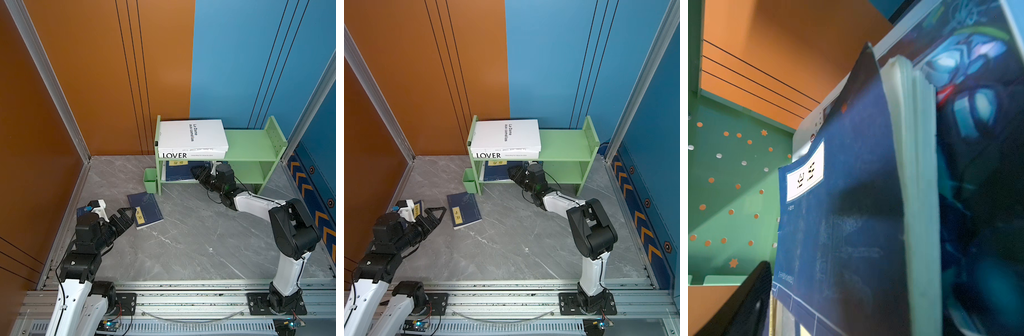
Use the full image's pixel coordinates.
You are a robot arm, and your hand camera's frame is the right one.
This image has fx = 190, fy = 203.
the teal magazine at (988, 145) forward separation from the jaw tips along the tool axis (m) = 0.01
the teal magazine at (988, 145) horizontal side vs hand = right
